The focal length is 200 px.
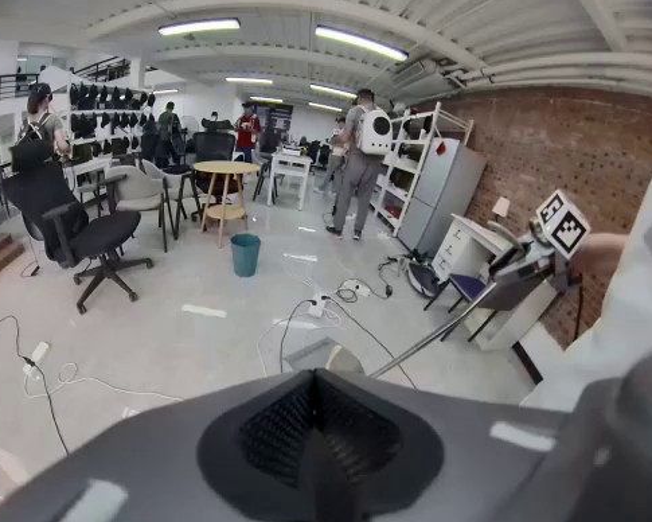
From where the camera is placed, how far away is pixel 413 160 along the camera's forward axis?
10.259ft

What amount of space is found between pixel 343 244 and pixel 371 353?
56.07 inches

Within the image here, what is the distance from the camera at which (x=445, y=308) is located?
68.45 inches

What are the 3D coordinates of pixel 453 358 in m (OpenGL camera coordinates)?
(0.927, -0.680, -1.247)

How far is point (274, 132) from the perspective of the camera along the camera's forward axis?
5624mm

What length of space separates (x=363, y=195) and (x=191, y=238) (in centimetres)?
191.7

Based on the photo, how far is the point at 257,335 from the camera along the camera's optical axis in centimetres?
107.2

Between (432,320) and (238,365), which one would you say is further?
(432,320)

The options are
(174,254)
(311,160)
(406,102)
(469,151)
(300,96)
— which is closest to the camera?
(174,254)

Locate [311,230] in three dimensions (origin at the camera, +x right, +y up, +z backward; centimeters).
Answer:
(-18.0, 37.7, -249.0)

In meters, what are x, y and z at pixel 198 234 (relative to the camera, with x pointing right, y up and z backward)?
(-1.306, 0.287, -1.846)

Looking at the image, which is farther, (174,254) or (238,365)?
(174,254)

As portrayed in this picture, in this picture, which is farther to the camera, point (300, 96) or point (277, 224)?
point (300, 96)

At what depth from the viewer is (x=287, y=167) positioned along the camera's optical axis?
9.631 ft

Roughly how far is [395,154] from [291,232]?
91.72 inches

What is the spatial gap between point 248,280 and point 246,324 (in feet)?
1.416

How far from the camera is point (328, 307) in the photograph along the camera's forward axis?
141.7 cm

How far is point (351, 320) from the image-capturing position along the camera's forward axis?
1353mm

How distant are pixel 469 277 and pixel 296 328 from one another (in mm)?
1383

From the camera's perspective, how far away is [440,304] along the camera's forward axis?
177.6 centimetres

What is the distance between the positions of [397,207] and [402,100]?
9.714ft

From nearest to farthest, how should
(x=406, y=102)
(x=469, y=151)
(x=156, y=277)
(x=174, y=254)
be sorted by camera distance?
(x=156, y=277)
(x=174, y=254)
(x=469, y=151)
(x=406, y=102)

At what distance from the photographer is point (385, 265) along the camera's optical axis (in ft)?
7.062
